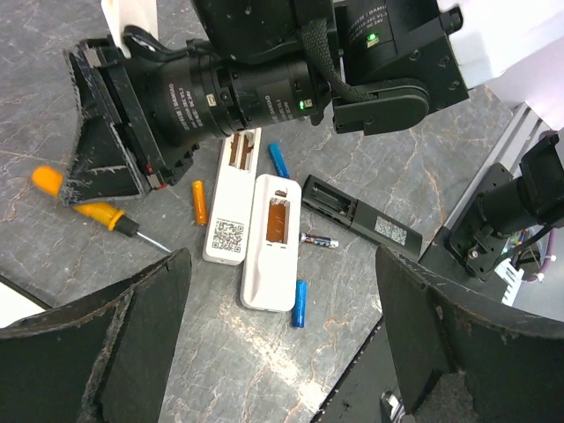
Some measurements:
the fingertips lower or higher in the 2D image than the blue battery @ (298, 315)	Higher.
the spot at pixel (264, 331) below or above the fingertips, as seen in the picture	Below.
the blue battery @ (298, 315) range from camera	31.5 centimeters.
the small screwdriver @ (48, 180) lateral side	Left.
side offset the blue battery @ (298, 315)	Right: 1.3 centimeters.
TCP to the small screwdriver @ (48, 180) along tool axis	11.1 centimeters.
